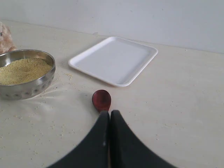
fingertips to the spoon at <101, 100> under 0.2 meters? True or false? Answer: false
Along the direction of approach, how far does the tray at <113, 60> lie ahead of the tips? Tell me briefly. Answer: Roughly 0.422 meters ahead of the tips.
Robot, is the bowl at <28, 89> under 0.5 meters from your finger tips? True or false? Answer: true
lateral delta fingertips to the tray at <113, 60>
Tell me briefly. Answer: Best guess: 0.013 meters right.
